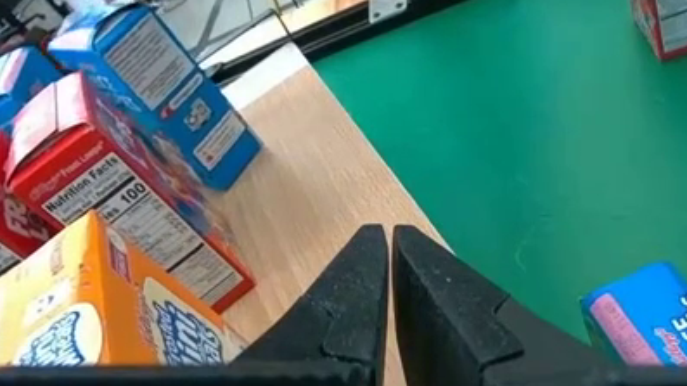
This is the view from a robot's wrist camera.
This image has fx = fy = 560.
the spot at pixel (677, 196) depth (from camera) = 14.9 in
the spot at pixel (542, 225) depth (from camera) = 16.2 in
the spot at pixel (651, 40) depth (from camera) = 18.0 in
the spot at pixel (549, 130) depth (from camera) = 18.3 in
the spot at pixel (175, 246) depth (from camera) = 10.2 in
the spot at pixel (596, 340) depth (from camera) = 9.1 in
